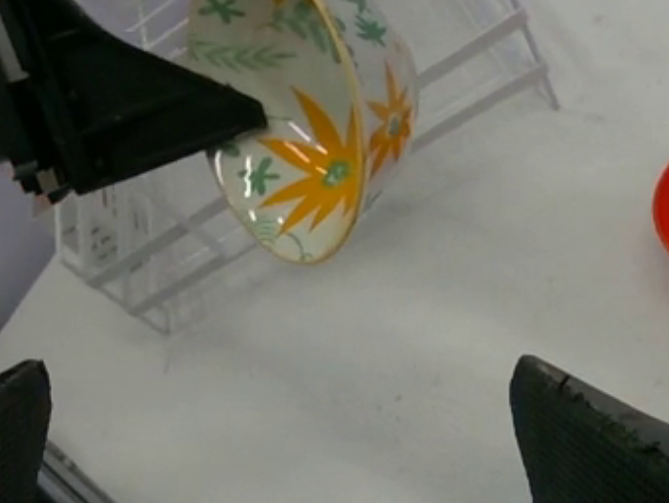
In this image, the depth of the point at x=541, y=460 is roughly 5.3 inches.
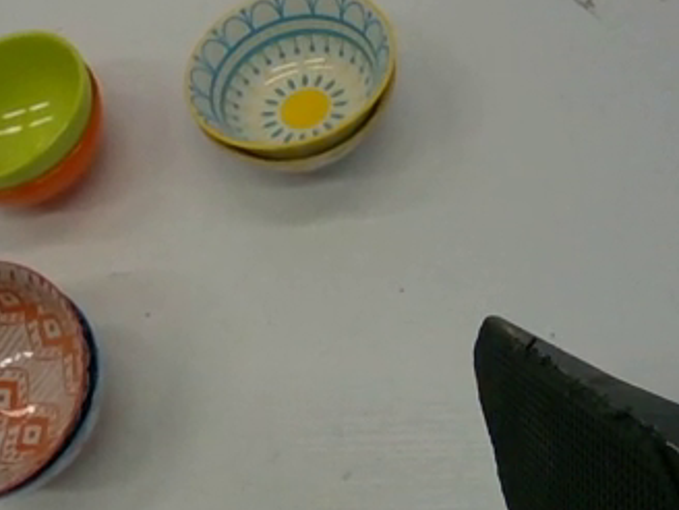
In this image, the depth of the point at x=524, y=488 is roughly 5.2 inches.
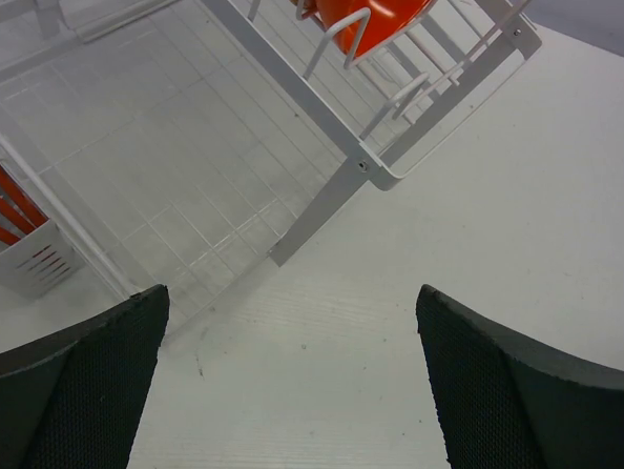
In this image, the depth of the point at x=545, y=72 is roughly 25.2 inches.
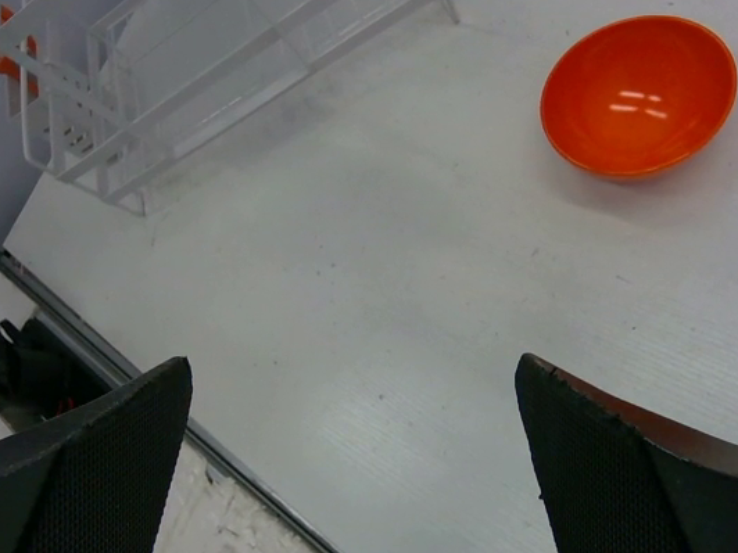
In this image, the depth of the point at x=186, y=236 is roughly 21.9 inches.
